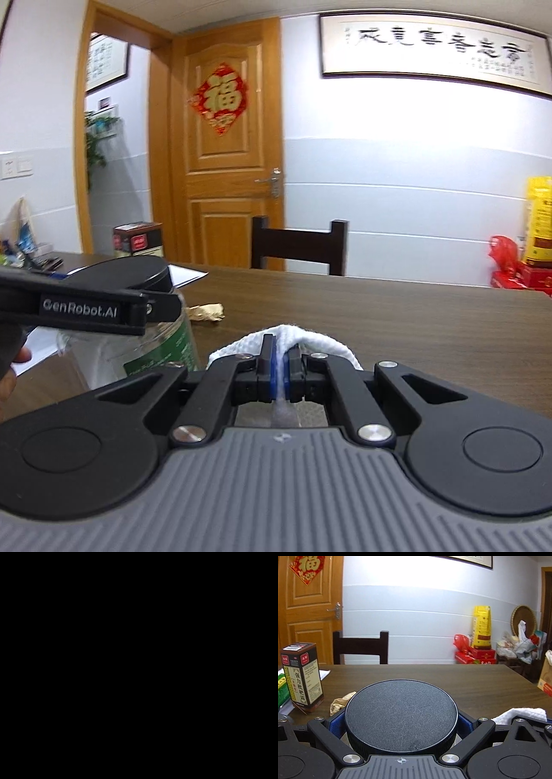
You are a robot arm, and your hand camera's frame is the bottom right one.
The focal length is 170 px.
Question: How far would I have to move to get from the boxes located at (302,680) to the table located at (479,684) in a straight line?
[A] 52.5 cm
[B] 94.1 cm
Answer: A

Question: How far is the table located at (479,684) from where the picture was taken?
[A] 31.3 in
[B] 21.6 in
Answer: B

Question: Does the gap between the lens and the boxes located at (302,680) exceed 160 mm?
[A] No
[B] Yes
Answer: B

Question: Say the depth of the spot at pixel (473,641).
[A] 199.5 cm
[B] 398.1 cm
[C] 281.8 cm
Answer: A

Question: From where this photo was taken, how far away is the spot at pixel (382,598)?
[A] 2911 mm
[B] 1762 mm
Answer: B

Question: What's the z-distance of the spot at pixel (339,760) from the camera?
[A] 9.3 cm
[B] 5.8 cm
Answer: B

